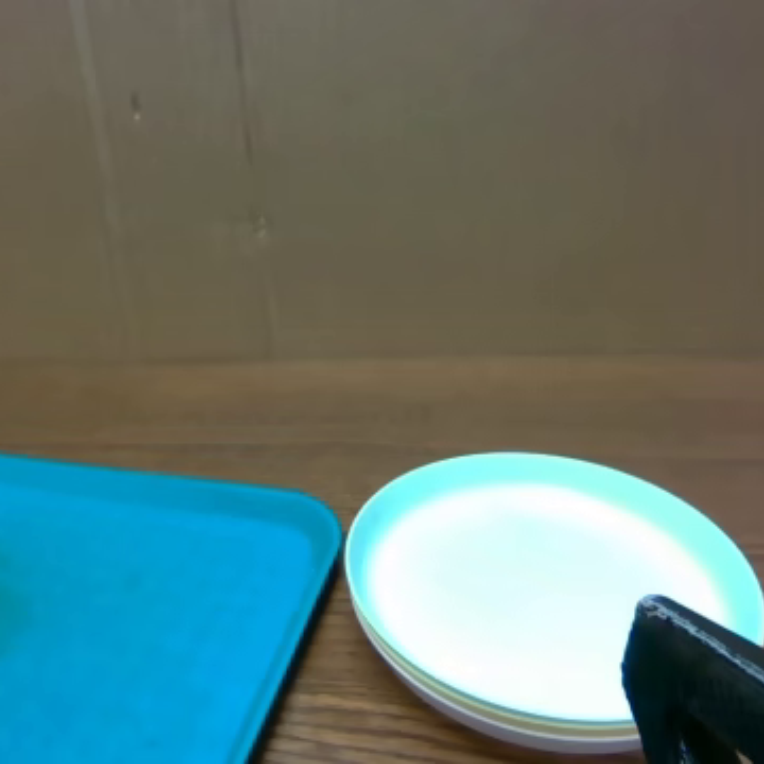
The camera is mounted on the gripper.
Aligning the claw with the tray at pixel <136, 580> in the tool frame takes 8.9 centimetres left and 19.0 centimetres down.
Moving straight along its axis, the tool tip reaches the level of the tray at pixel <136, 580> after 23.0 centimetres.
